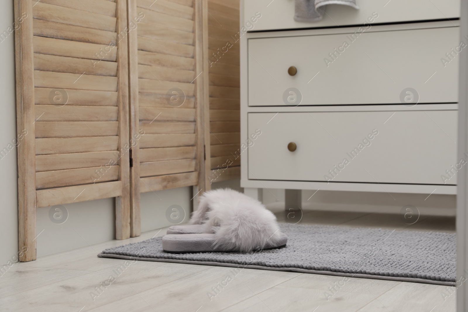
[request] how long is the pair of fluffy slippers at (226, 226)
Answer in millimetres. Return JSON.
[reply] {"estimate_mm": 253}
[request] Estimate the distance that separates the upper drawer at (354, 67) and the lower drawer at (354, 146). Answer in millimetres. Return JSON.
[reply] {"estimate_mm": 205}
